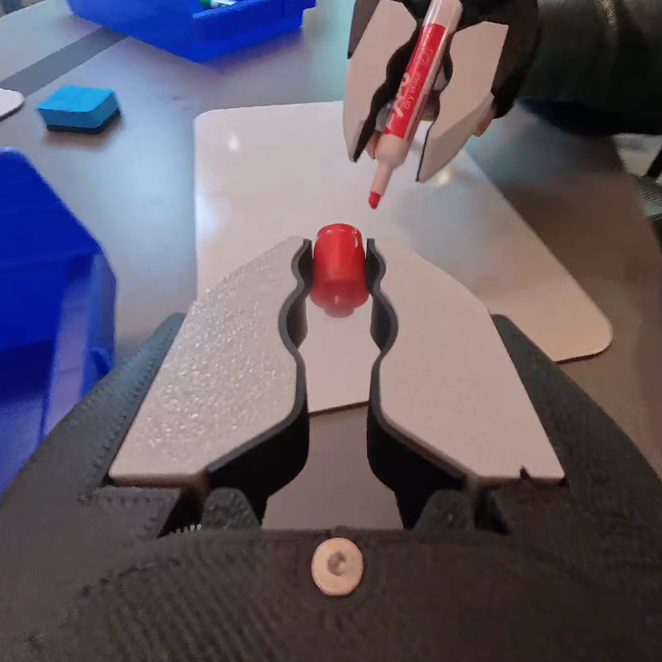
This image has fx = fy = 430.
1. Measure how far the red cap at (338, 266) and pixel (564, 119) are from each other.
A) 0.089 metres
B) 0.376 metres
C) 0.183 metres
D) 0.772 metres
B
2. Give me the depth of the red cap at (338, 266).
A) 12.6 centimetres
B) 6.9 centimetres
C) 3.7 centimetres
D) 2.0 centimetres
A
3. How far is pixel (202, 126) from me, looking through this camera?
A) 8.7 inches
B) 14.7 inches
B
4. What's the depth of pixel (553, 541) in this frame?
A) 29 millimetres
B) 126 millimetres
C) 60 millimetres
C
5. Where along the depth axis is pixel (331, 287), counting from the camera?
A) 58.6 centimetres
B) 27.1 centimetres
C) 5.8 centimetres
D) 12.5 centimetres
D
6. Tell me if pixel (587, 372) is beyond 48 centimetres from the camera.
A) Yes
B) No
B
